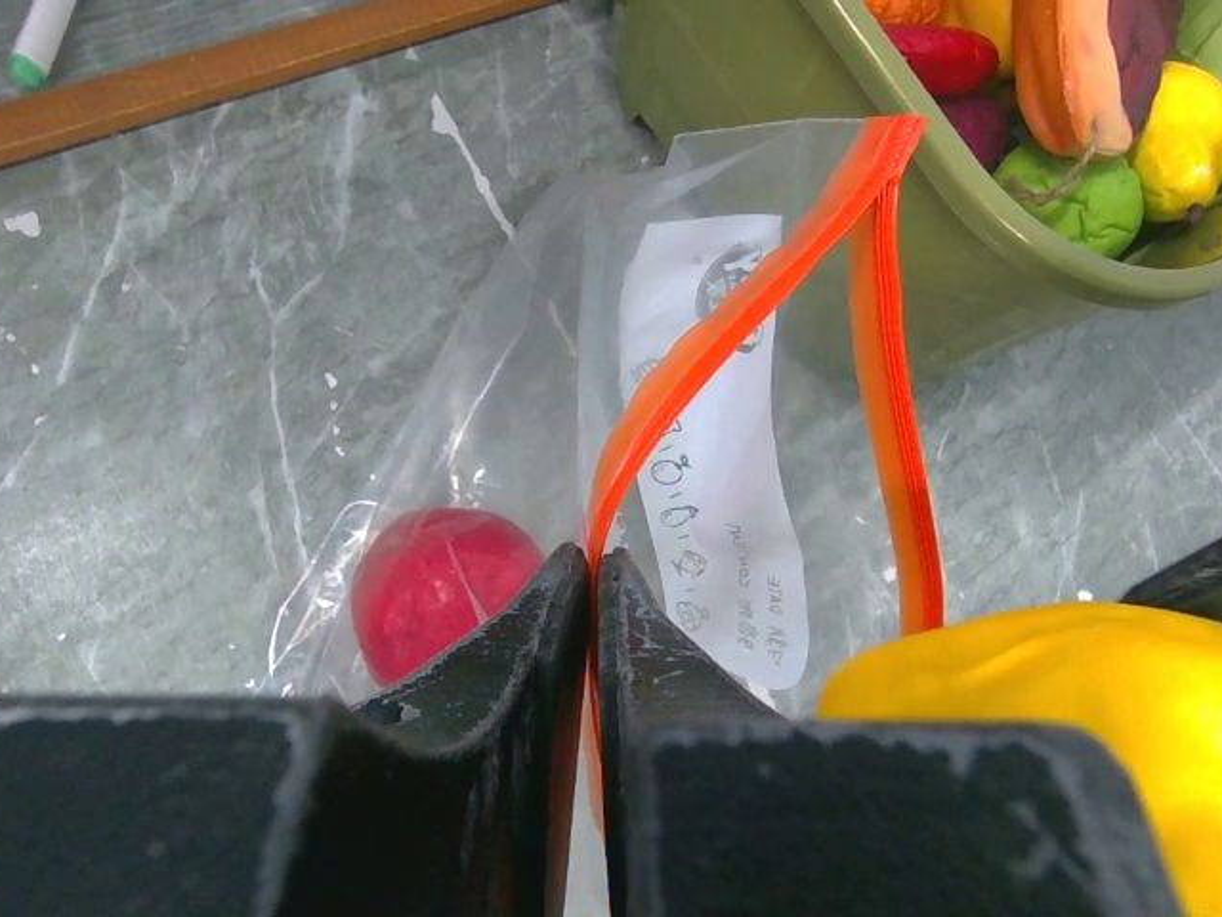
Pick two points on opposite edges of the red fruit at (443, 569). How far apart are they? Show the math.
Actual size ≈ 6.4 cm
Endpoints: (357, 630), (510, 522)
Size in pixels = √((510 - 357)² + (630 - 522)²) = 187 px
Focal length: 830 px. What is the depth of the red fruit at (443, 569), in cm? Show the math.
Depth = focal length × actual size / size in pixels = 830 × 6.4 / 187 = 28.4 cm
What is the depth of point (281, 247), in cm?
35.2
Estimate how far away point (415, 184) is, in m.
0.372
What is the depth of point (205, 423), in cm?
32.9
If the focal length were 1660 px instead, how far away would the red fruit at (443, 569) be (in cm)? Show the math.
Depth = focal length × actual size / size in pixels = 1660 × 6.4 / 187 = 56.8 cm
